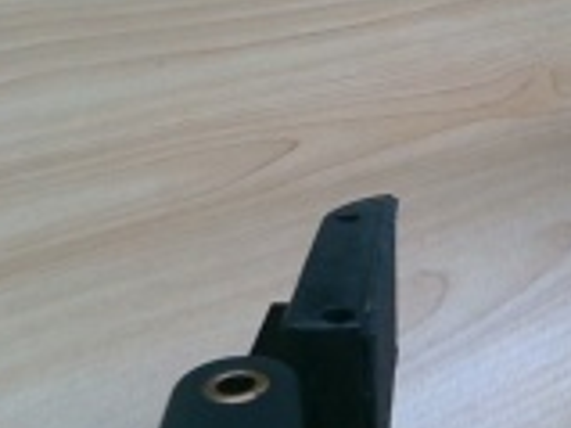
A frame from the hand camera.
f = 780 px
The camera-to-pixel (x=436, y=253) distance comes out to 0.223 meters.
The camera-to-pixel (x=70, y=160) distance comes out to 0.239 meters.
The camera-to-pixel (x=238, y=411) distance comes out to 0.067 meters.
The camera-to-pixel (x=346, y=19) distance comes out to 0.292 meters.
